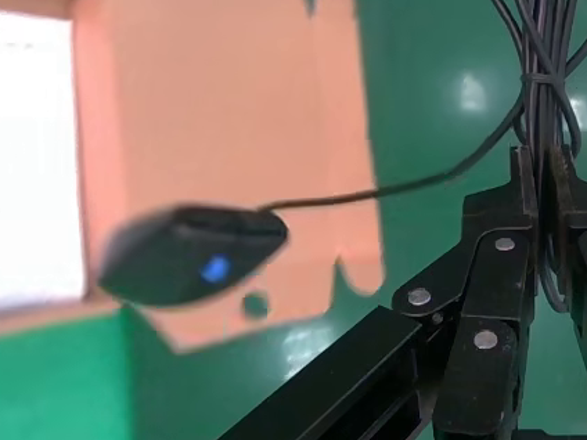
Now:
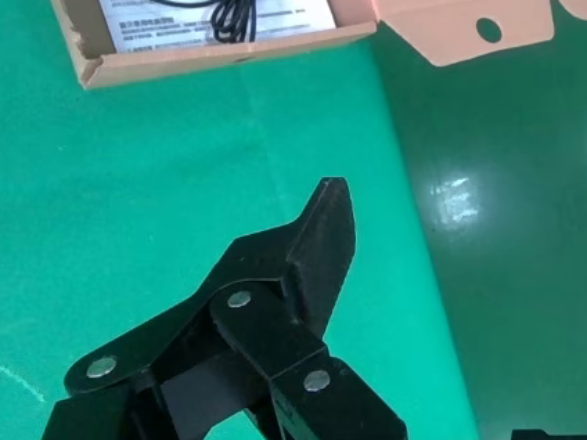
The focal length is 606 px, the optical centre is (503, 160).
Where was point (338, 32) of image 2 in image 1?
[77, 310]
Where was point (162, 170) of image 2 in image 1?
out of view
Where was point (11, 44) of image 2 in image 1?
out of view
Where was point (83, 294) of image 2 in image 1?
out of view
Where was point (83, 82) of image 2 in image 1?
out of view
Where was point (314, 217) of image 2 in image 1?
on the gripper
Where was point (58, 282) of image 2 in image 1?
out of view
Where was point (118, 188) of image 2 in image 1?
out of view
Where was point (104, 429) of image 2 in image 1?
on the gripper
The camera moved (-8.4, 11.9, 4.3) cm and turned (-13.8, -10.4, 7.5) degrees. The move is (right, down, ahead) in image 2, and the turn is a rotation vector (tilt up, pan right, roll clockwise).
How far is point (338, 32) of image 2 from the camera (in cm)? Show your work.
In image 1: (77, 310)
Lens distortion: small
With the camera's turn undone = (77, 310) rotated by (13.8, 10.4, -7.5) degrees = (246, 194)
Parallax in y = 194 − 32 = 162 px
Pixels from centre = 194 − 160 = 34 px
Depth = (focal length × move down − pixels from centre × move ahead) ÷ parallax = (606 × 11.9 − 34 × 4.3) ÷ 162 = (7211.4 − 146.2) ÷ 162 = 7065.2 ÷ 162 = 43.6 cm
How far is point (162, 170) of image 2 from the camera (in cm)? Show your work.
In image 1: out of view, so can't triangulate
Depth ≈ 37.6 cm
